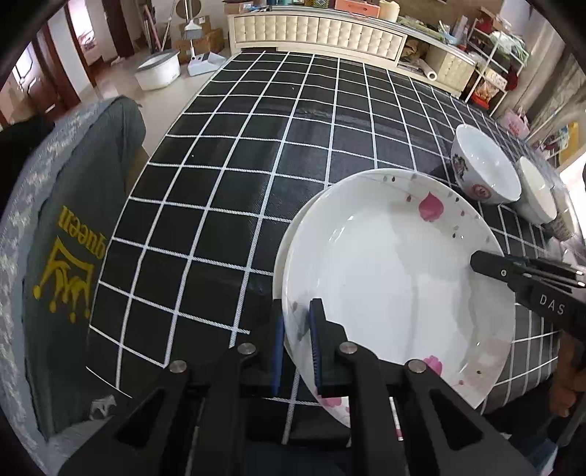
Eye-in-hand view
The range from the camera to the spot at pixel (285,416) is 12.8 centimeters.
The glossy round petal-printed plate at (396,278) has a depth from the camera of 15.2 centimeters.
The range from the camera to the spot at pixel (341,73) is 29.8 centimeters.
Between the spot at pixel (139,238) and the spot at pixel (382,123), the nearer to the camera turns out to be the spot at pixel (139,238).
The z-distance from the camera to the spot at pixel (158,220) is 18.0 centimeters.
